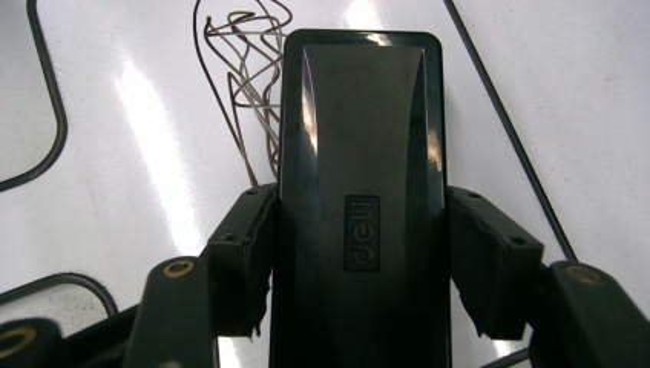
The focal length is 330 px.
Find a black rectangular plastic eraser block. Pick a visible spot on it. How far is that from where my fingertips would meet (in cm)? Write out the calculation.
Where the fingertips would meet: pixel (350, 203), depth ≈ 11.2 cm
Black rectangular plastic eraser block: pixel (362, 255), depth ≈ 7.8 cm
Forward = object depth - fingertip depth = 7.8 - 11.2 = -3.4 cm
Right of the fingertips ≈ 0.0 cm
Down from the fingertips ≈ 1.0 cm
Distance = √(forward² + right² + down²) = √((-3.4)² + 0.0² + 1.0²) = 3.5 cm
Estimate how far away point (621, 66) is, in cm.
14.0
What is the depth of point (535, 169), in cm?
13.1
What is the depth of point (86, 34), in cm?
13.3
